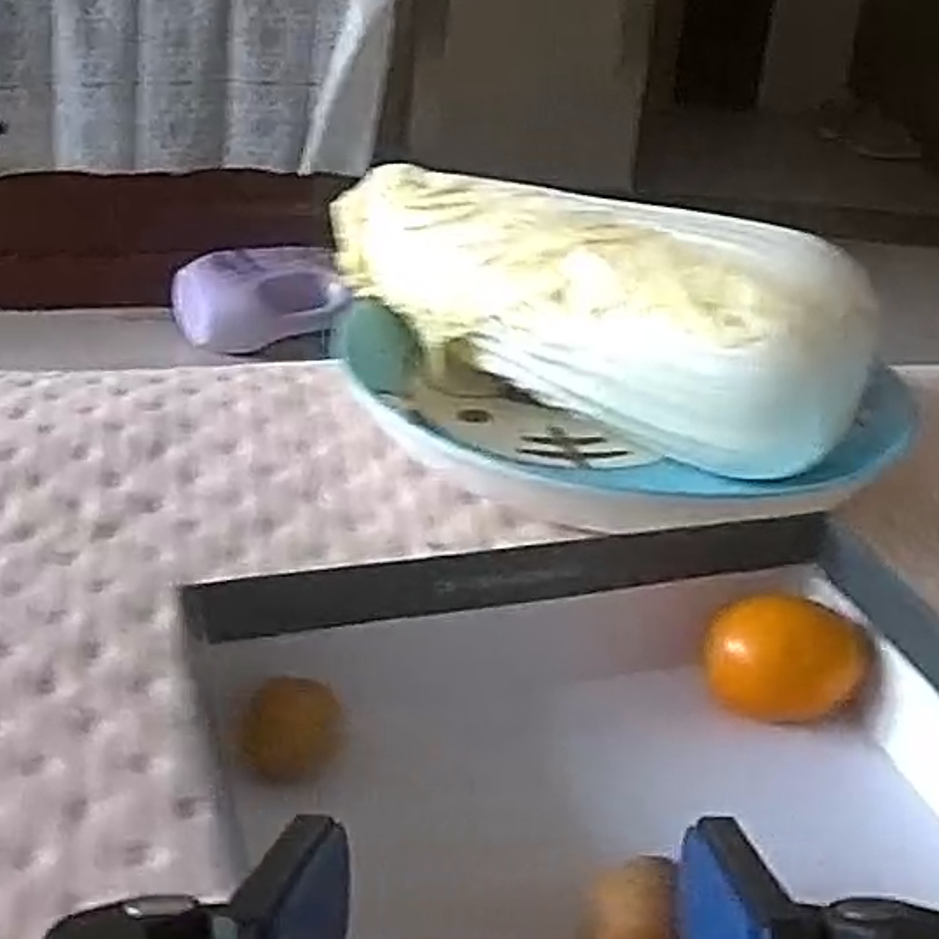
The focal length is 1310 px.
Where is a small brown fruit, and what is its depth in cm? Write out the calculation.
Position in the image: (291, 727)
Edge pixels: (288, 676), (288, 784)
Span in pixels = 784 − 676 = 108 px
True span ≈ 2.5 cm
Distance from the camera = focal length × true span ÷ span in pixels = 1310 × 2.5 ÷ 108 = 30.3 cm
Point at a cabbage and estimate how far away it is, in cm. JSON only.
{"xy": [607, 331], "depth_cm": 41.5}
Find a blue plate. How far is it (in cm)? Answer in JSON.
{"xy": [877, 453], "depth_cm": 42.2}
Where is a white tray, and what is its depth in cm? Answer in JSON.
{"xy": [502, 575], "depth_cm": 31.6}
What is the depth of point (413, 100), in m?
2.036
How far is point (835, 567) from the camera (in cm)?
34.1
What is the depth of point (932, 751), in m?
0.306
